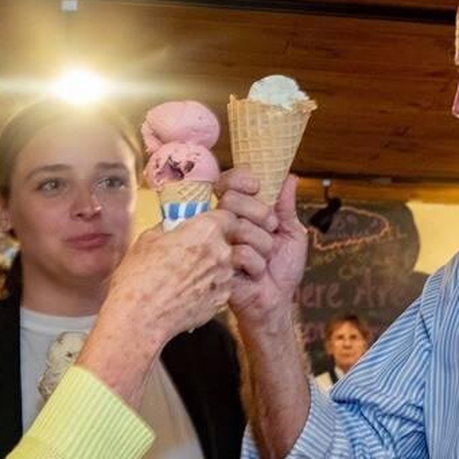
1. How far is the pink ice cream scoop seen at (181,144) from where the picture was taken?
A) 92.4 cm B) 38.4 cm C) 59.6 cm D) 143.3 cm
D) 143.3 cm
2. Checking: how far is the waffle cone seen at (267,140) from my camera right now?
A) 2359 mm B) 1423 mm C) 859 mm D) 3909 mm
B) 1423 mm
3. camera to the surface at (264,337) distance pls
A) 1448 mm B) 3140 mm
A) 1448 mm
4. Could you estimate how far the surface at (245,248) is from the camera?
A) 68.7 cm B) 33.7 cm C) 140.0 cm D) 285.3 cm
C) 140.0 cm
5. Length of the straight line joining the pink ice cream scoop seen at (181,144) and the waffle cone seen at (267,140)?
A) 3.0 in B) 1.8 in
A) 3.0 in
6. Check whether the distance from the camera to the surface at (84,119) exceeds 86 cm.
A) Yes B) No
A) Yes
